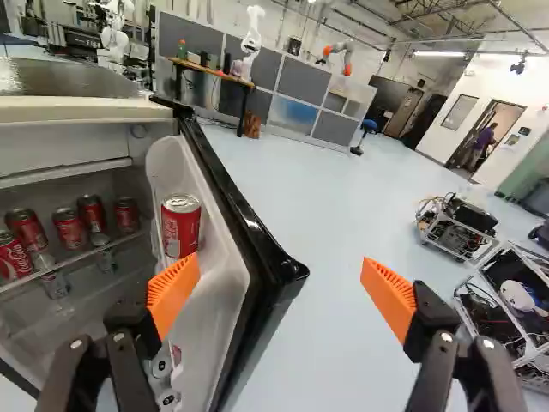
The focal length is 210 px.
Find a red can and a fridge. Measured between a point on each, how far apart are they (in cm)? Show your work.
Red can: pixel (65, 219), depth ≈ 48.5 cm
Fridge: pixel (71, 146), depth ≈ 39.7 cm
Offset across the image ≈ 18.2 cm
Depth offset = 48.5 - 39.7 = 8.8 cm
Total distance = √(offset across the image² + depth offset²) = √(18.2² + 8.8²) = 20.2 cm
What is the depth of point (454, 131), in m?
6.010
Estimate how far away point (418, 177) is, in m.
4.302
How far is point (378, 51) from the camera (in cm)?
681.4
